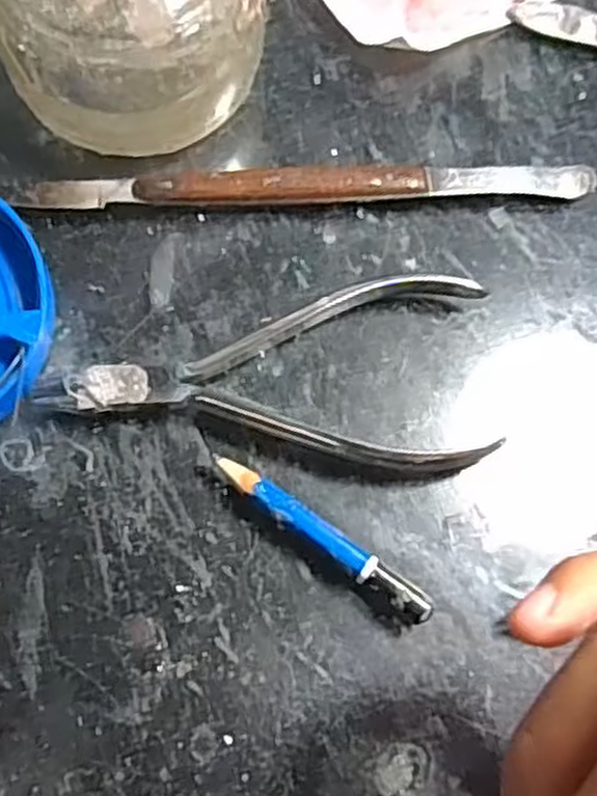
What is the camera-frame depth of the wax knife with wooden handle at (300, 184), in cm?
24.1
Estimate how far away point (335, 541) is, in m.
0.211
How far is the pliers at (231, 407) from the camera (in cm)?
22.7
